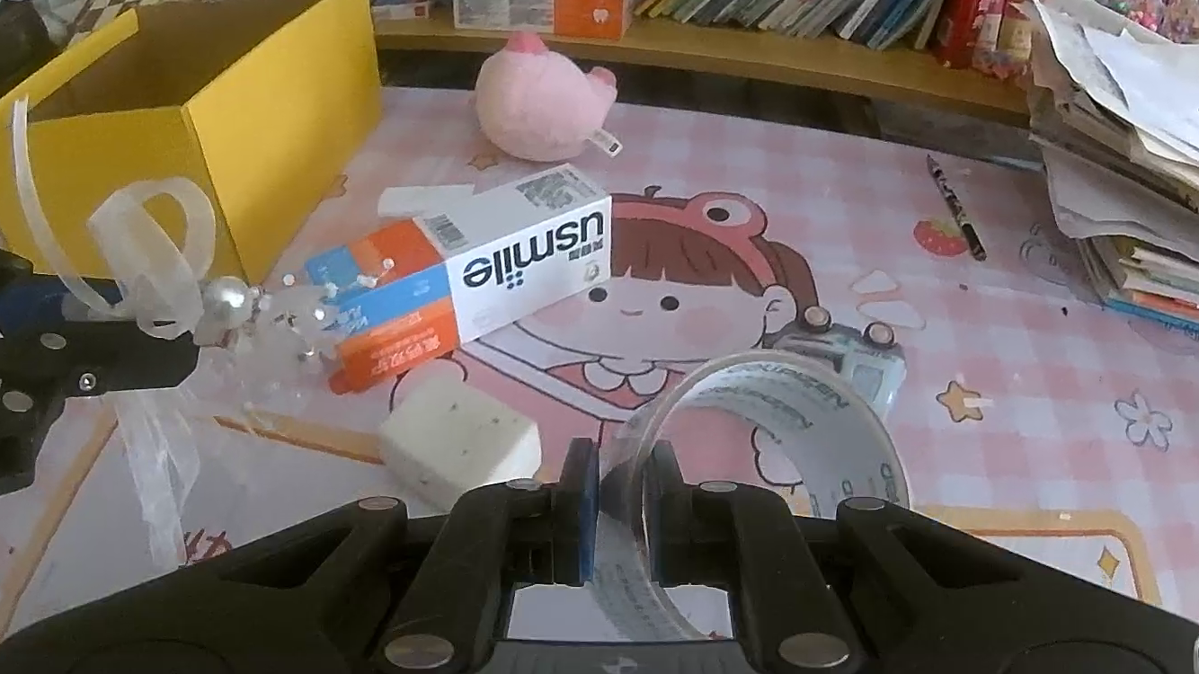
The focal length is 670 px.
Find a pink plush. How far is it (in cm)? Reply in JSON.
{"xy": [541, 108], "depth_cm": 39.5}
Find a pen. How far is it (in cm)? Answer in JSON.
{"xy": [956, 206], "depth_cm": 41.9}
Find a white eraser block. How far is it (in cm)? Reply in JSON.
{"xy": [457, 444], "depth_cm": 24.0}
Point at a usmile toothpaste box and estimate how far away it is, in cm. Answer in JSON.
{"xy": [466, 273], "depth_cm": 29.4}
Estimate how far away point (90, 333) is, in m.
0.12
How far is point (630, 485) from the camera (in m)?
0.12
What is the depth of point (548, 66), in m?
0.39
